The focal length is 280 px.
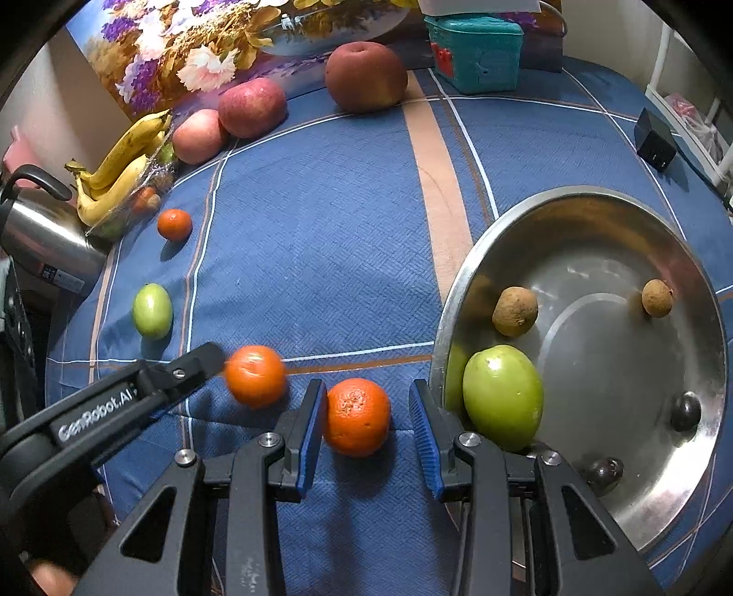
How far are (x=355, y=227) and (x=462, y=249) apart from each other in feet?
0.232

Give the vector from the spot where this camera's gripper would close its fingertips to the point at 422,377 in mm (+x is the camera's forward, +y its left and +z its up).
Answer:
(17, -30, 3)

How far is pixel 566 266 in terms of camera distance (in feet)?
0.462

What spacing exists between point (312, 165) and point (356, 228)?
83 mm

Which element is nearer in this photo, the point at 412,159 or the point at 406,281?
the point at 406,281

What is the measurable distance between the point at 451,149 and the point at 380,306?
0.135 meters

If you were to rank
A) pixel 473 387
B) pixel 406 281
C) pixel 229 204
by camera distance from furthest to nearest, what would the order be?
pixel 229 204
pixel 406 281
pixel 473 387

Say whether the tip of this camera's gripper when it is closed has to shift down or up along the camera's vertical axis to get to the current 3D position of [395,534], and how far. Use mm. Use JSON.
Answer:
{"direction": "down", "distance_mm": 90}

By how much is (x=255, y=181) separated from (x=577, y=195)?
0.832ft

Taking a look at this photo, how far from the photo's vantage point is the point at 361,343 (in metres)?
0.160

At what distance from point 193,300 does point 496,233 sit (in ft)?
0.745

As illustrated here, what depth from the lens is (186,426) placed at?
176 millimetres

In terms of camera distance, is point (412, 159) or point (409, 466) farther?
point (412, 159)

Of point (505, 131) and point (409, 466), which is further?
point (505, 131)

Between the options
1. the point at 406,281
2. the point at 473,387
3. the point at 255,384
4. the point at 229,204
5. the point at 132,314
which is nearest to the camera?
the point at 473,387

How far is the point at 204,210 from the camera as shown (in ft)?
0.769

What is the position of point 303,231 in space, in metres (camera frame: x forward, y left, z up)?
(0.190, 0.043, 0.059)

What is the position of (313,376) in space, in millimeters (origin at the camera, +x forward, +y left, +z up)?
(163, 31, -36)

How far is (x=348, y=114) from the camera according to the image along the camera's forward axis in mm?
220

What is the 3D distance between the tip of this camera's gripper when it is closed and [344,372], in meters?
0.032

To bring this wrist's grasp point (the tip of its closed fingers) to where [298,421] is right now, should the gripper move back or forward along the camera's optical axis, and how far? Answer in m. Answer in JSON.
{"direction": "back", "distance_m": 0.040}

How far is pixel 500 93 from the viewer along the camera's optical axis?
0.191m

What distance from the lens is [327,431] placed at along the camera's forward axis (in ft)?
0.388

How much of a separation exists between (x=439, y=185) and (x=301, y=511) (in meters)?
0.231

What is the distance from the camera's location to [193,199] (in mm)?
247

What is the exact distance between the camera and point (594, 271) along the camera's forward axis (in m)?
0.135

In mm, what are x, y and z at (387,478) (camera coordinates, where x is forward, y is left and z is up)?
(136, -12, -90)
